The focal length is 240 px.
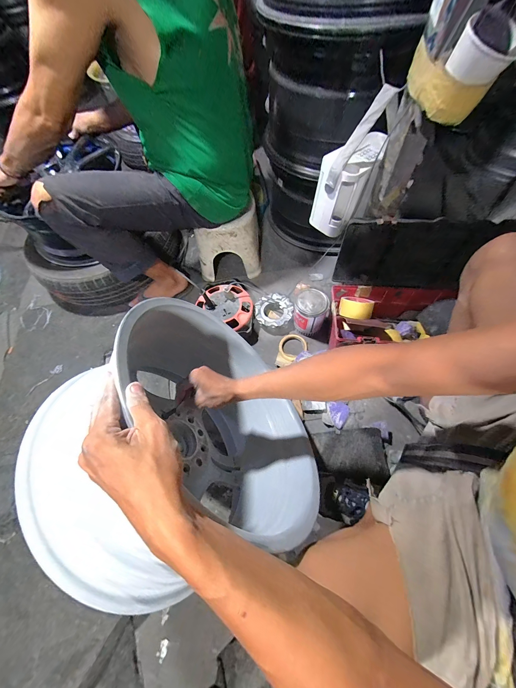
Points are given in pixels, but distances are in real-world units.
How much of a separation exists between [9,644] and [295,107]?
57.25 inches

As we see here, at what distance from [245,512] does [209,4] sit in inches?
37.39

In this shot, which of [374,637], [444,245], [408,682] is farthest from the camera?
[444,245]

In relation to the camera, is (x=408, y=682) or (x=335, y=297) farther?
(x=335, y=297)

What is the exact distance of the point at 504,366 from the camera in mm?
223

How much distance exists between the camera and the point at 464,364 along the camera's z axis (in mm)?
248

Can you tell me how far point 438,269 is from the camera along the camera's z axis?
0.654 metres

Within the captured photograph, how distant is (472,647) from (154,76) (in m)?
1.000

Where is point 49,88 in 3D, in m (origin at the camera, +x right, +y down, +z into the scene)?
(-0.417, -0.512, 0.485)

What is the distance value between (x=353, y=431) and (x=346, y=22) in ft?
2.925

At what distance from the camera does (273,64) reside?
0.647 meters

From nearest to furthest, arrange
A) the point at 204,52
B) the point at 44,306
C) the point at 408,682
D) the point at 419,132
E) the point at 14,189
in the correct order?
1. the point at 408,682
2. the point at 419,132
3. the point at 204,52
4. the point at 14,189
5. the point at 44,306

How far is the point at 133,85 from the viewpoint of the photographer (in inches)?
20.51

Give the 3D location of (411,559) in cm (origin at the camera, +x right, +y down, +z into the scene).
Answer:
(19.7, 27.6, 31.1)

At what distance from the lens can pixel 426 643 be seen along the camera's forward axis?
256mm

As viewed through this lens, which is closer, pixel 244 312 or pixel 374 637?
pixel 374 637

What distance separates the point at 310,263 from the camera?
975 millimetres

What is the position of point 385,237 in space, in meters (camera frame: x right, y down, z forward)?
(0.313, -0.261, 0.595)

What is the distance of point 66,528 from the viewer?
324 mm

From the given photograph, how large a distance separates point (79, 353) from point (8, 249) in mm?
708

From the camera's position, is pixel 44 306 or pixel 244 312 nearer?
pixel 244 312

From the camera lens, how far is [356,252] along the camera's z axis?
649 mm

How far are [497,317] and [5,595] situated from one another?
1.210 meters
